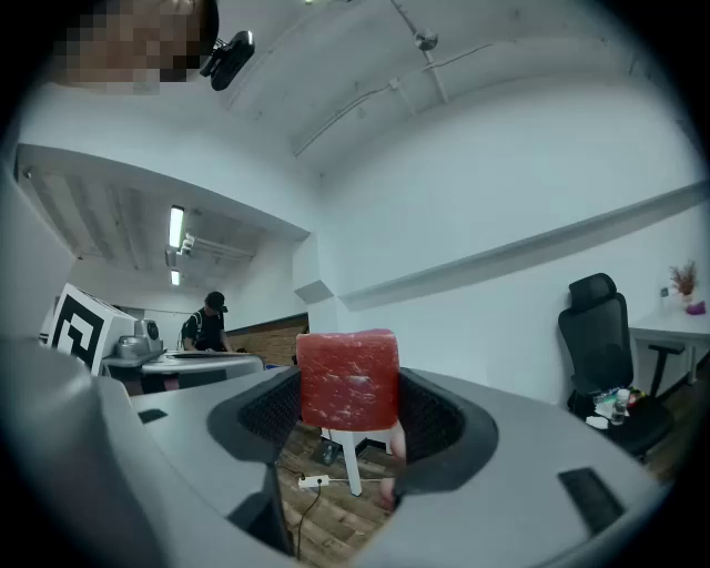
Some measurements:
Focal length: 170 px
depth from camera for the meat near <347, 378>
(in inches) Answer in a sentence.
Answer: The estimated depth of the meat near <347, 378> from the camera is 3.8 inches.
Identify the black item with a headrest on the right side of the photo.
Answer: It is an office chair with a mesh back.
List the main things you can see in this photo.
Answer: Gripper, red block-like object, office chair, desks, person in a cap, power strip
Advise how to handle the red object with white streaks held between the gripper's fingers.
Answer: Hold it with gentle, even pressure so that it doesn't get squashed or slip out.
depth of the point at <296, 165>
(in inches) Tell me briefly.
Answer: The depth at the point at <296, 165> is 65.2 inches.
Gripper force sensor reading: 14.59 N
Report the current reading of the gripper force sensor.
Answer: The gripper force sensor reads 14.59 N.
